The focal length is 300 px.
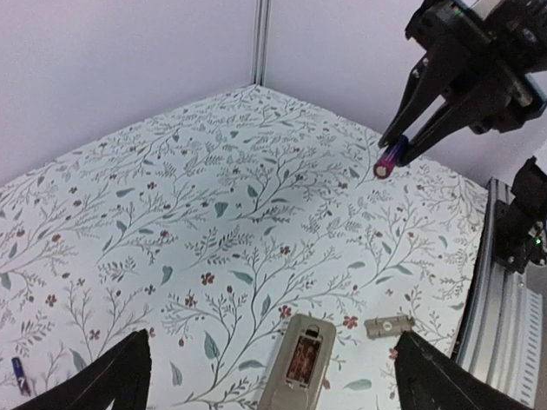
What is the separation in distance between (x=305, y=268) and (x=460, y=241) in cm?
27.3

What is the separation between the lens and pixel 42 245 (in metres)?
0.33

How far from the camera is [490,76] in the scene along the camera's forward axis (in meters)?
0.12

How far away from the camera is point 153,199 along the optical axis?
1.380 ft

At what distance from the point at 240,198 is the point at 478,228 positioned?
418mm

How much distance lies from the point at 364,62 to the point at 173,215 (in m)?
0.59

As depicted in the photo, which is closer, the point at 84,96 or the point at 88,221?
the point at 88,221

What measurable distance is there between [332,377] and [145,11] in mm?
702

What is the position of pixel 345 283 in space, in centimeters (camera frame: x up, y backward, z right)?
(-9.5, -34.2, 8.7)

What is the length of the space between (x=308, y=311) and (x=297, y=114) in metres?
0.52

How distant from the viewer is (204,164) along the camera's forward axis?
0.50 meters

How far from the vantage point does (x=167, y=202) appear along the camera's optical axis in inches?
16.44

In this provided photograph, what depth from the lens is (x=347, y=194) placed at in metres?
0.47

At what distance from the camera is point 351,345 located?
281 millimetres

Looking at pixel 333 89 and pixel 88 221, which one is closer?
pixel 88 221

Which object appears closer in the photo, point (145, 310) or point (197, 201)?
point (145, 310)

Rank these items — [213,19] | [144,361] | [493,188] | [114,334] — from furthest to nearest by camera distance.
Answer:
[213,19]
[493,188]
[114,334]
[144,361]

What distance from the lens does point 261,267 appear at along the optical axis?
35.0cm

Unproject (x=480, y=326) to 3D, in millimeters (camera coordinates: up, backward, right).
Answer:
(-157, -297, 267)

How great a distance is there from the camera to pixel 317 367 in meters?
0.24

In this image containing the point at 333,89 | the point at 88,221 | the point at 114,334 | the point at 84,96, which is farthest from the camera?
the point at 333,89

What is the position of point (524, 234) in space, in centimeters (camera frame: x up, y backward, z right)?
(-5.2, -38.5, 43.6)

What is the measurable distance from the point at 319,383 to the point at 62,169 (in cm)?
53.8
